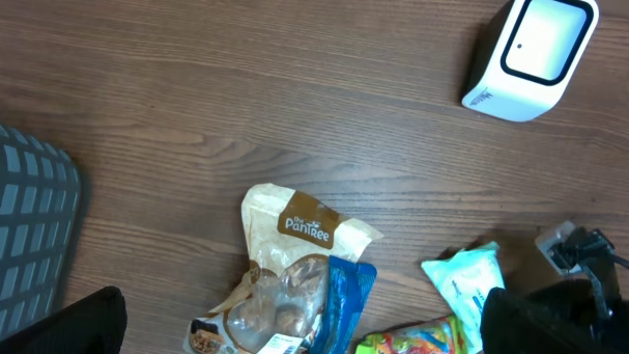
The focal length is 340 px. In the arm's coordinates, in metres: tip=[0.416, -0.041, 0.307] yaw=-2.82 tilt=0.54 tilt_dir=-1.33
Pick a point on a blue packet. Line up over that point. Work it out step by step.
Blue packet: at (351, 275)
Spot straight below the gripper: (284, 241)
Gap right in the image ≈ 0.076 m
Gap up in the image ≈ -0.039 m
Image right, in the arm's axes = (cos(yaw), sin(yaw)) = (cos(-2.82), sin(-2.82)) = (-0.949, -0.316)
Image up, in the arm's axes = (-sin(yaw), cos(yaw)) = (0.316, -0.949)
Move = gap right * image right + gap up * image up = 0.076 * (-0.949, -0.316) + (-0.039) * (0.316, -0.949) = (-0.084, 0.013) m
Goal = tip + move = (0.416, -0.041) + (-0.084, 0.013) = (0.332, -0.028) m
Distance to move = sqrt((-0.084)^2 + 0.013^2) = 0.085 m
Lined up to begin with (within 0.02 m)? 0.085 >= 0.02, so no
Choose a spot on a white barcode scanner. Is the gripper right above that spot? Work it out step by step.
White barcode scanner: at (538, 34)
Spot straight below the gripper: (284, 241)
Gap right in the image ≈ 0.265 m
Gap up in the image ≈ 0.219 m
Image right, in the arm's axes = (cos(yaw), sin(yaw)) = (cos(-2.82), sin(-2.82)) = (-0.949, -0.316)
Image up, in the arm's axes = (-sin(yaw), cos(yaw)) = (0.316, -0.949)
Move = gap right * image right + gap up * image up = 0.265 * (-0.949, -0.316) + 0.219 * (0.316, -0.949) = (-0.182, -0.292) m
Goal = tip + move = (0.416, -0.041) + (-0.182, -0.292) = (0.234, -0.333) m
Distance to move = sqrt((-0.182)^2 + (-0.292)^2) = 0.344 m
Lined up (within 0.02 m)? 0.344 >= 0.02, so no
